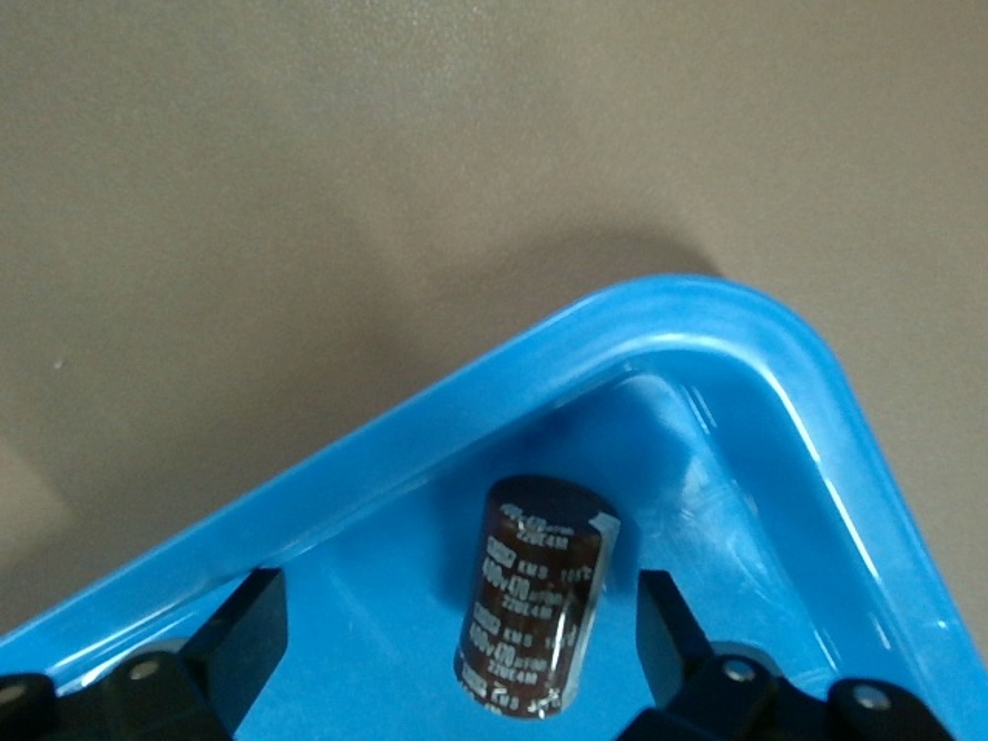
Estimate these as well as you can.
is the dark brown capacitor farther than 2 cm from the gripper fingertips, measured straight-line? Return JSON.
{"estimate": true}
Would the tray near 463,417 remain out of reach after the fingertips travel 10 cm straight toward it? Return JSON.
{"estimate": false}
